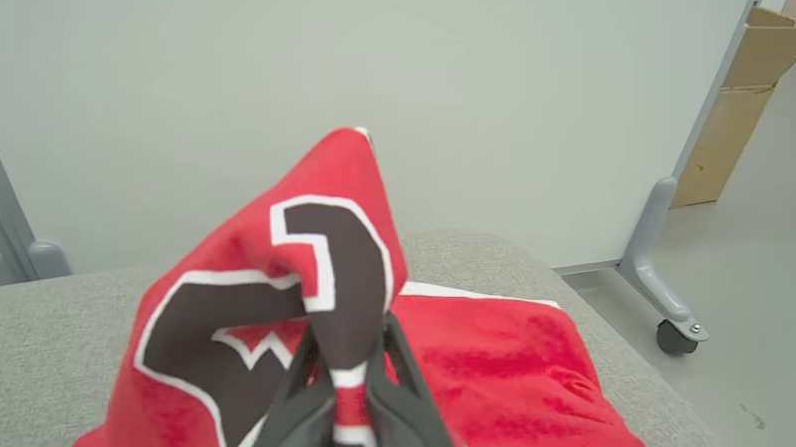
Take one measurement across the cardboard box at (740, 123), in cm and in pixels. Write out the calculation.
Actual span ≈ 45.0 cm
Endpoints: (708, 201), (786, 17)
Span in the image = √((786 − 708)² + (201 − 17)²) = 200 px
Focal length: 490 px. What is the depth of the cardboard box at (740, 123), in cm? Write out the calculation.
Depth = focal length × actual span ÷ span in the image = 490 × 45.0 ÷ 200 = 110.2 cm
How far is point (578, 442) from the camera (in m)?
0.234
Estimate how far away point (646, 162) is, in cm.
78.7
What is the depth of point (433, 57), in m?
0.611
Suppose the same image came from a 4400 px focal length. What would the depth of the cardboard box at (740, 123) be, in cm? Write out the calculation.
Depth = focal length × actual span ÷ span in the image = 4400 × 45.0 ÷ 200 = 990.0 cm
